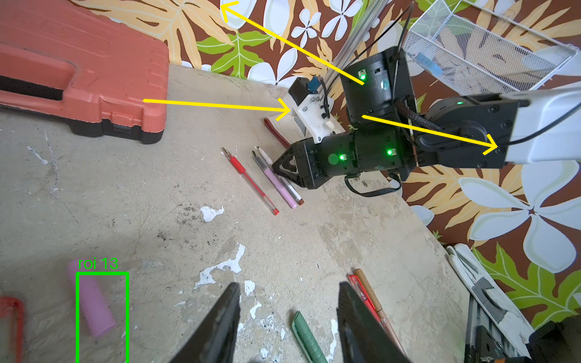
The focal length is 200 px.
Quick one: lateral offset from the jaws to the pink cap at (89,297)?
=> Left: 15.1 centimeters
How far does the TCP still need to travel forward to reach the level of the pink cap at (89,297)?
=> Approximately 4.2 centimeters
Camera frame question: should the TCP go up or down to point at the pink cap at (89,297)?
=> Down
